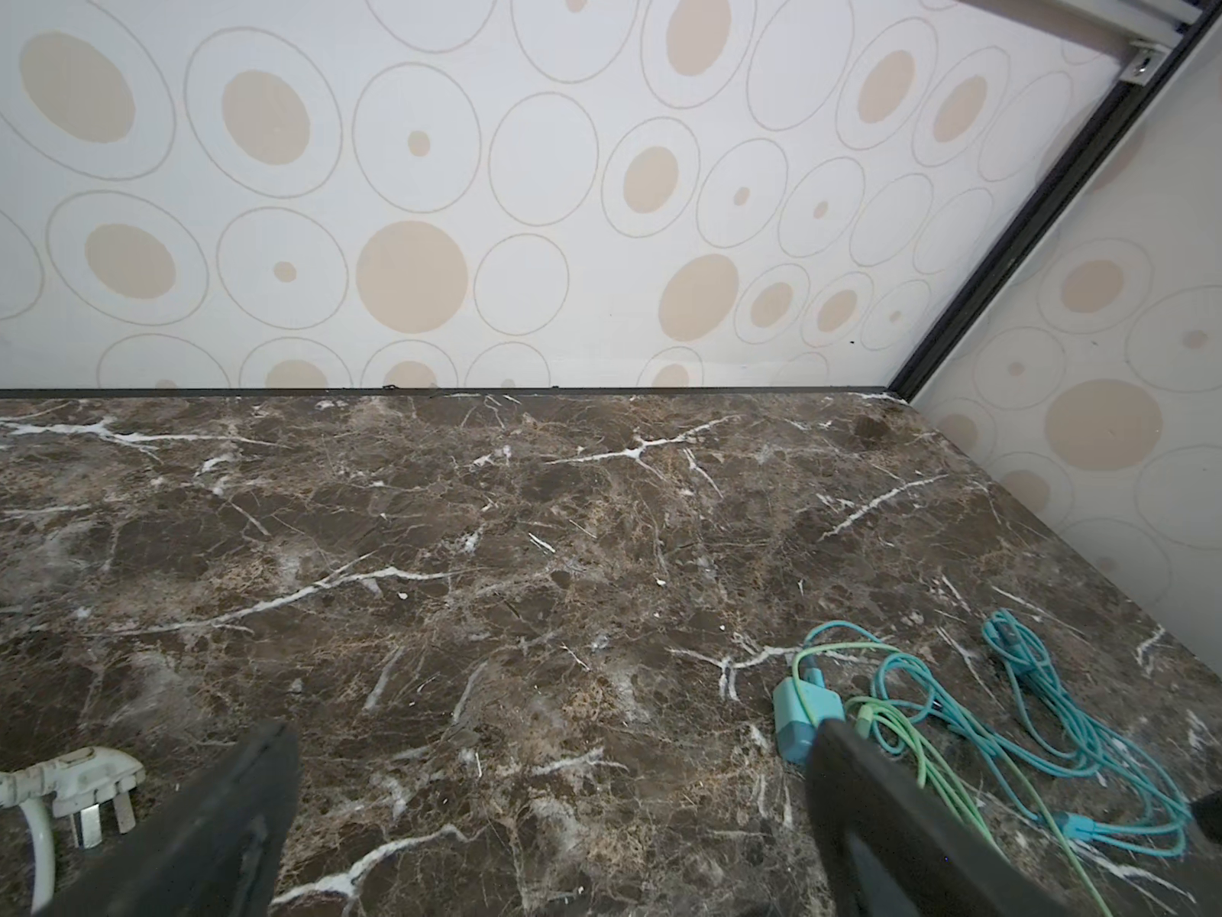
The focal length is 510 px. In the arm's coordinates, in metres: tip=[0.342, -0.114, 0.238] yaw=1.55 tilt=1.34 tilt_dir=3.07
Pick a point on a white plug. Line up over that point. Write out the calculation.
White plug: pixel (83, 785)
Where the gripper would land: below the picture
Offset right in the picture ≈ -0.176 m
Offset up in the picture ≈ 0.049 m
Picture right, in the arm's axes = (cos(yaw), sin(yaw)) = (cos(1.55), sin(1.55)) = (0.021, 1.000)
Picture up, in the arm's axes = (-sin(yaw), cos(yaw)) = (-1.000, 0.021)
Move = offset right * picture right + offset up * picture up = -0.176 * (0.021, 1.000) + 0.049 * (-1.000, 0.021) = (-0.053, -0.175) m
New position = tip + move = (0.342, -0.114) + (-0.053, -0.175) = (0.289, -0.289) m
Length of the move = sqrt((-0.053)^2 + (-0.175)^2) = 0.183 m
Lined up to begin with (within 0.02 m)? 0.183 >= 0.02, so no
